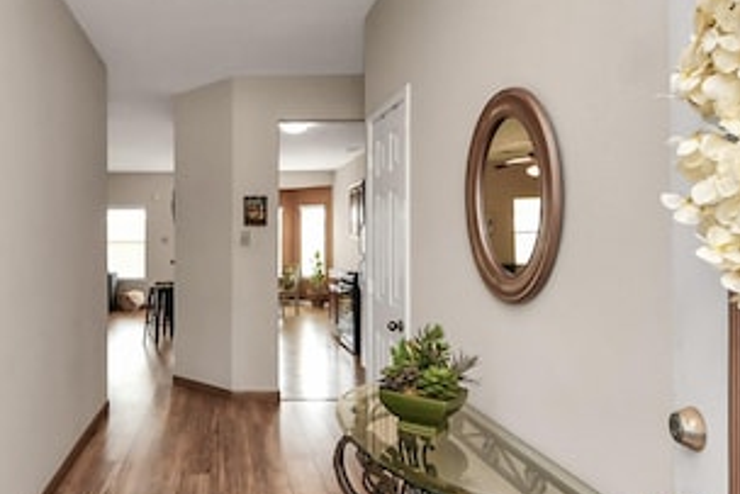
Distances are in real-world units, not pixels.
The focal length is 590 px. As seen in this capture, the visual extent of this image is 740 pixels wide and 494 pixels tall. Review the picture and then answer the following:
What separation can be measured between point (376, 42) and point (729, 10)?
9.63 ft

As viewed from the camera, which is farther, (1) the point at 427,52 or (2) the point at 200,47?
(2) the point at 200,47

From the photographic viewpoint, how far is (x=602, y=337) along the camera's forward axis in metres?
1.54

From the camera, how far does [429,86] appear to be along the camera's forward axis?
266 centimetres

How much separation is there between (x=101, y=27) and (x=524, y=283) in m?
3.07

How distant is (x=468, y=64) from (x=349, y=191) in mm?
7599

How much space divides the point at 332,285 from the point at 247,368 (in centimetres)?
511

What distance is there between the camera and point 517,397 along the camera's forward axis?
194 centimetres

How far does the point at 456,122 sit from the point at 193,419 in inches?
119

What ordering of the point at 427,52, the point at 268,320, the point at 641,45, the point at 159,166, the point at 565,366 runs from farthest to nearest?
the point at 159,166 > the point at 268,320 > the point at 427,52 > the point at 565,366 > the point at 641,45

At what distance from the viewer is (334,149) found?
8587mm

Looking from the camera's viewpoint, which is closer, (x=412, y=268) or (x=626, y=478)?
(x=626, y=478)

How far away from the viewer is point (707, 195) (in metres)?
0.77

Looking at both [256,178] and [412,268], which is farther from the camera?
[256,178]

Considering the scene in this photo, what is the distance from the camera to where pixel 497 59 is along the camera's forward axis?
81.0 inches

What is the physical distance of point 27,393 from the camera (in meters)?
2.33

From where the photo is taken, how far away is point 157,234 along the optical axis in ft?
34.6

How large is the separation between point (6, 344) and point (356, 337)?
5.15 meters

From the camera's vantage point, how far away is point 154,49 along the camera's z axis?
4.02 metres

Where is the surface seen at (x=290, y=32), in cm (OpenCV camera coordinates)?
(-57, -141, 395)

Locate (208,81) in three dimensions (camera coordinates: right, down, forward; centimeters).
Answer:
(-143, -143, 498)

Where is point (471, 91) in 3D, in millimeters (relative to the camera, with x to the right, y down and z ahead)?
(305, -541, 2269)

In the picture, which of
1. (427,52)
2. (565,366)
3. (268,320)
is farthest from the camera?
(268,320)
